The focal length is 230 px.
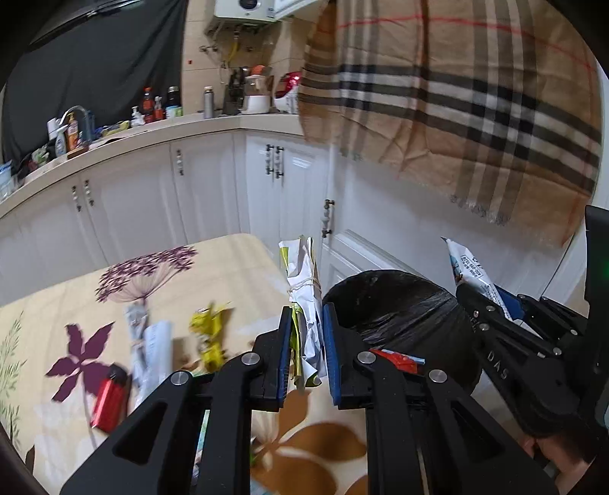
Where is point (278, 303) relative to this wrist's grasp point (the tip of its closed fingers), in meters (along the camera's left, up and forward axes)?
(0.030, -0.016, 0.113)

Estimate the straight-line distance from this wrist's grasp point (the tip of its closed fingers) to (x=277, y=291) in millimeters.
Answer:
132

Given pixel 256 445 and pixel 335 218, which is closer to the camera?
pixel 256 445

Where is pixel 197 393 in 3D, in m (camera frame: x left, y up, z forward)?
(0.037, -0.046, 0.062)

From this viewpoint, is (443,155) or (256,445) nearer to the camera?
(256,445)

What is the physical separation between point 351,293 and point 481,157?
1.021ft

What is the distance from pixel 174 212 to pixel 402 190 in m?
0.947

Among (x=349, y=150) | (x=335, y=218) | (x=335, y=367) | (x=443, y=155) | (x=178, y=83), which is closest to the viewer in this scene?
(x=335, y=367)

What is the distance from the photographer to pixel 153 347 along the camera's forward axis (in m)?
0.155

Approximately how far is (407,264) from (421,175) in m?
0.220

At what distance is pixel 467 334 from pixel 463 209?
217 millimetres

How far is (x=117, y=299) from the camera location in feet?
0.731

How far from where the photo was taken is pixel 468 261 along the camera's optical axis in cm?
16.3

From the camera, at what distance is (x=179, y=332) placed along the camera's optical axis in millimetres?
202

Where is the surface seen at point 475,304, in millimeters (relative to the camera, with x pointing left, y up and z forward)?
(-121, -35, 135)

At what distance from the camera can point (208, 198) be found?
1009 mm

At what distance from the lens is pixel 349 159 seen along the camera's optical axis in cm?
53.2

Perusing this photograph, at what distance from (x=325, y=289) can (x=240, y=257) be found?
530 millimetres

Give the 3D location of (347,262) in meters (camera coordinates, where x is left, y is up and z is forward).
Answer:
(-0.114, -0.021, 0.665)

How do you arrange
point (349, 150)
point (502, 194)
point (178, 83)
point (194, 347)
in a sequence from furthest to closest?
1. point (178, 83)
2. point (349, 150)
3. point (502, 194)
4. point (194, 347)

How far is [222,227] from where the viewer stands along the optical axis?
1.142m

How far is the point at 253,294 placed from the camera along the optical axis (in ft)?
0.826

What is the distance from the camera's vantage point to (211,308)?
0.208 m

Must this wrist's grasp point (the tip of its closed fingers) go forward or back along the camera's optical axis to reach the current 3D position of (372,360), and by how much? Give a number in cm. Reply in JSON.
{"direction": "back", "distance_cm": 5.9}

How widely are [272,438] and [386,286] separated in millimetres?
339

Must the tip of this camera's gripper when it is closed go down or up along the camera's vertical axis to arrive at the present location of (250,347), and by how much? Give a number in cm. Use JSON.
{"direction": "down", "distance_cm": 4.9}
